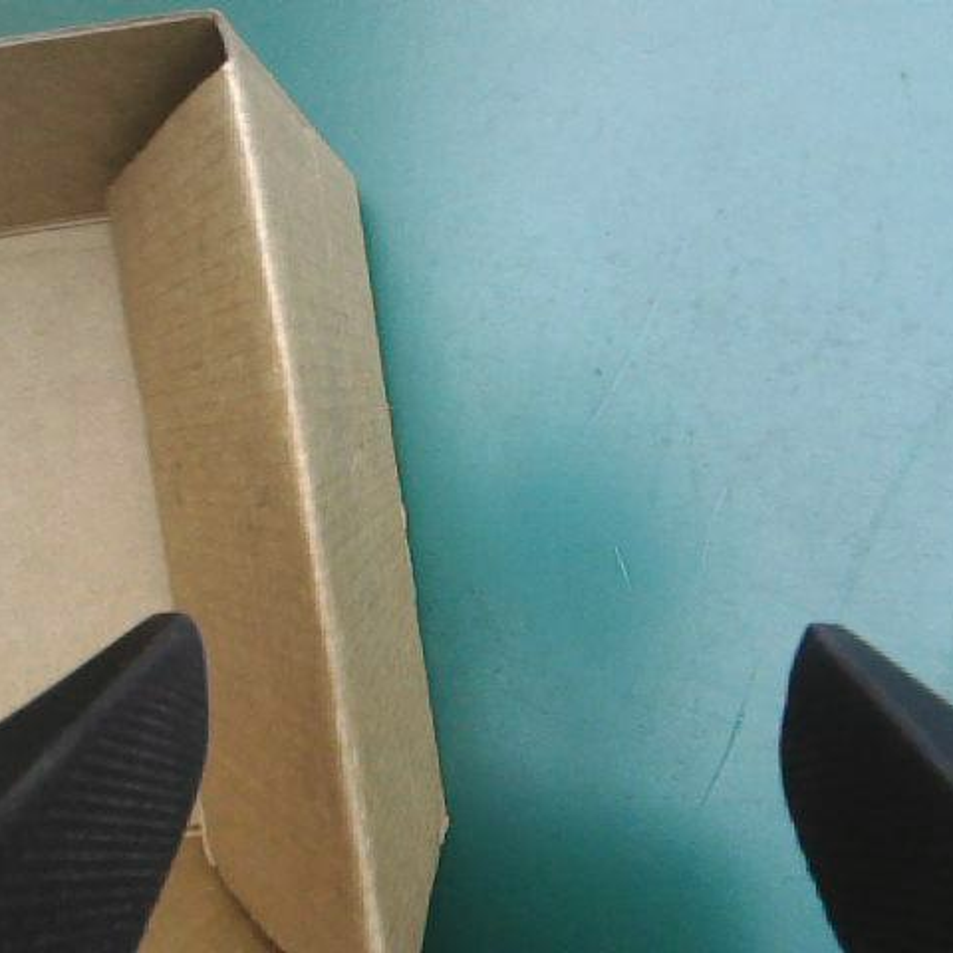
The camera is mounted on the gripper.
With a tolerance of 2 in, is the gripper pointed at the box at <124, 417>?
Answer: No
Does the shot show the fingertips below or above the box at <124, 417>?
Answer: Below
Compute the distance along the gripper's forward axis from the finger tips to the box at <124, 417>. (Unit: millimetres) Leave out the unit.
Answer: 168
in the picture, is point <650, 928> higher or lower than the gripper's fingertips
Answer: Lower
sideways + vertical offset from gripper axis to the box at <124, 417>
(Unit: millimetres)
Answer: 108 to the left, 25 down
